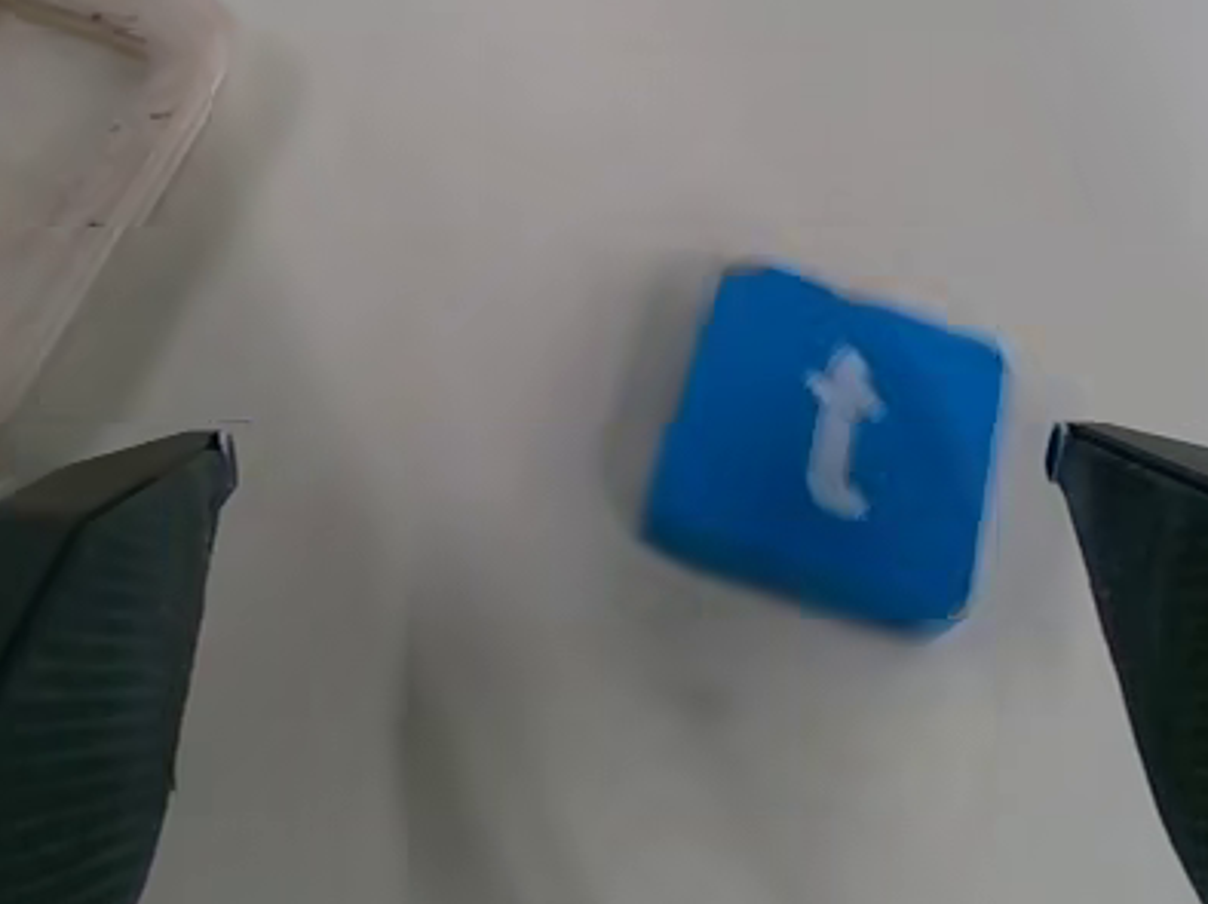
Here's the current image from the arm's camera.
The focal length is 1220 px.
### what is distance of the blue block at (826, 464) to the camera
around 5.1 in

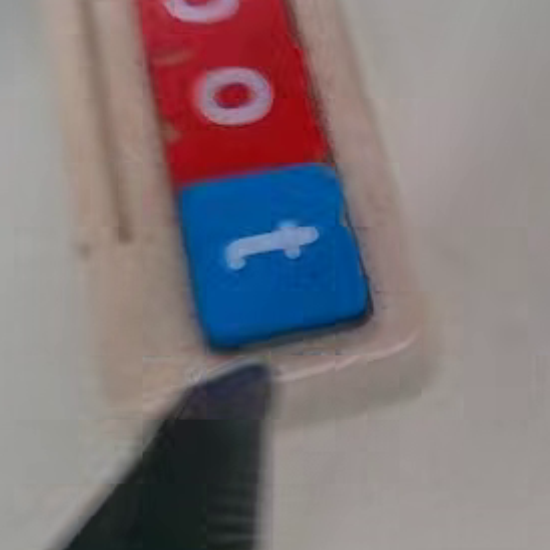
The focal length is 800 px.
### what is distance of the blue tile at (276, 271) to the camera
around 5.3 in

